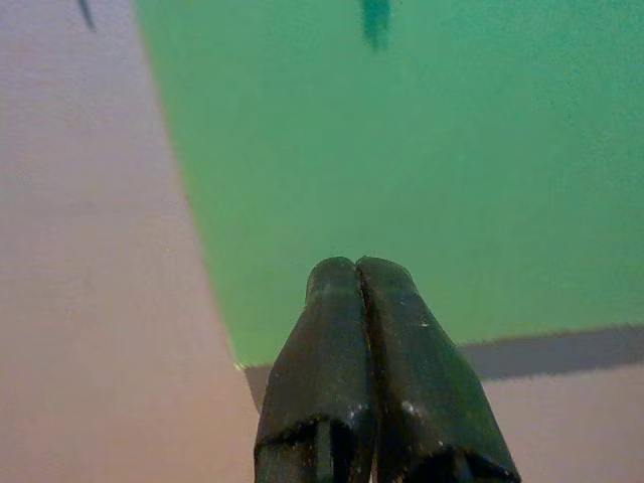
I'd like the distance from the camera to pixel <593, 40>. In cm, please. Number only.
17.4
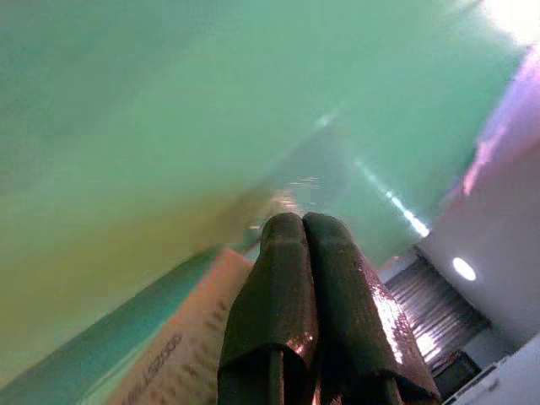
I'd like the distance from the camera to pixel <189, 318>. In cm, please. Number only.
8.1
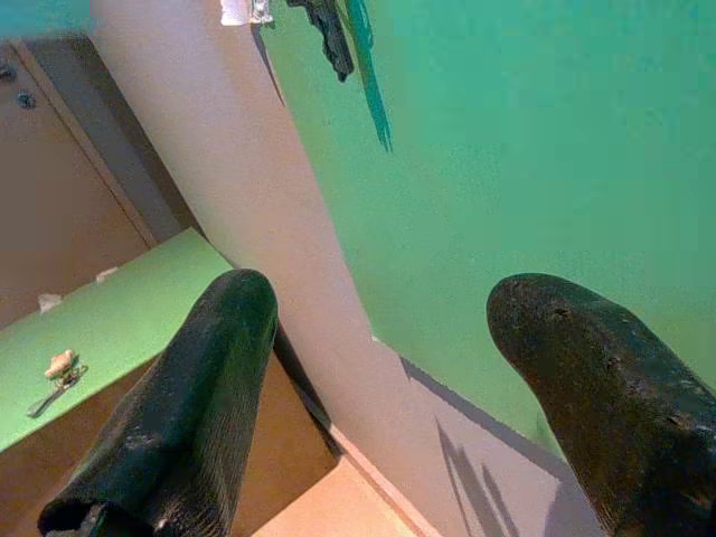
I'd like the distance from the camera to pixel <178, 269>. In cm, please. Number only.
88.2
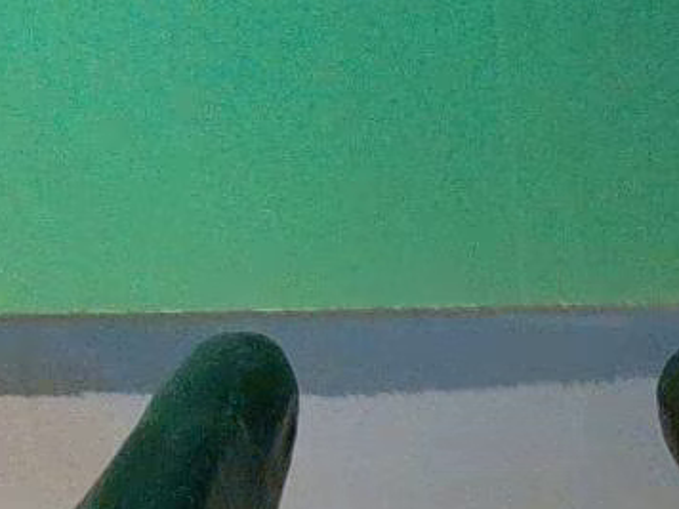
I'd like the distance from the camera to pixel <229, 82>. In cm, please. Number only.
27.4
